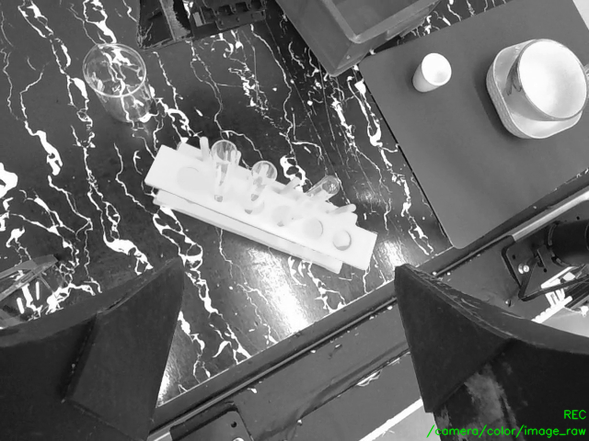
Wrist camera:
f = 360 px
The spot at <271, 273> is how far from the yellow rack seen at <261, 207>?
116 mm

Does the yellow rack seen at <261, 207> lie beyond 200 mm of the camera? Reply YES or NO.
YES

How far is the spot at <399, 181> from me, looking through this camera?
488 mm.

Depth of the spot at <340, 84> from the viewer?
The depth is 488 mm.

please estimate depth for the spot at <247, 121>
The spot at <247, 121> sits about 448 mm away.

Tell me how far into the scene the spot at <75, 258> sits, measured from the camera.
About 380 mm.

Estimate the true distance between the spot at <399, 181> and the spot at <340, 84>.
My estimate is 155 mm.

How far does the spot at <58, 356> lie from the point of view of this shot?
Around 68 mm.

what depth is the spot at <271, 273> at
It's 429 mm away.

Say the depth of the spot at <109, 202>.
Approximately 396 mm.

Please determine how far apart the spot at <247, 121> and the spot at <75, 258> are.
Close to 250 mm.

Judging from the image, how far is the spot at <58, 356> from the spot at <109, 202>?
Around 369 mm, point to point.

